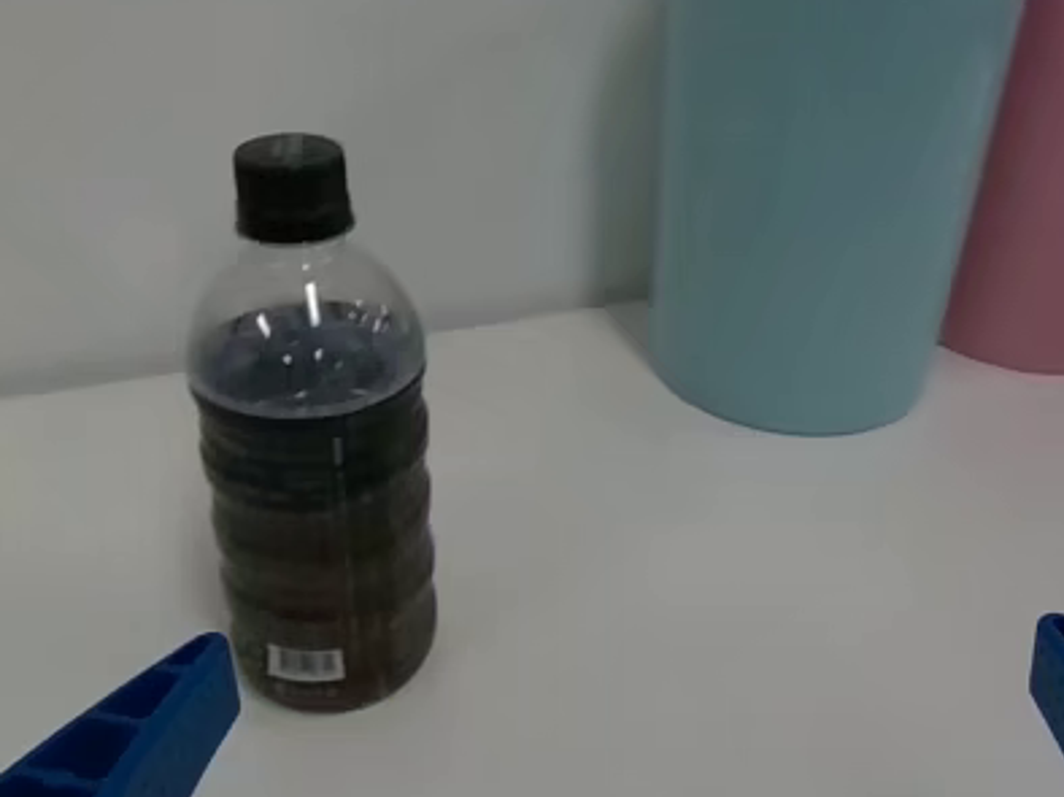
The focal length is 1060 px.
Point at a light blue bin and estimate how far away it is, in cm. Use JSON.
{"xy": [825, 139], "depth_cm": 43.8}
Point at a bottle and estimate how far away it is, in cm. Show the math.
Location: (309, 384)
Opposite edges: (201, 428), (425, 416)
Size in the image = sqrt((425 - 201)^2 + (428 - 416)^2) = 224 px
Actual size: about 6.3 cm
Distance from the camera = focal length * actual size / size in the image = 1060 * 6.3 / 224 = 29.8 cm
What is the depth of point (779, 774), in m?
0.328
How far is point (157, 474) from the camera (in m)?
0.460
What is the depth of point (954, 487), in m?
0.480
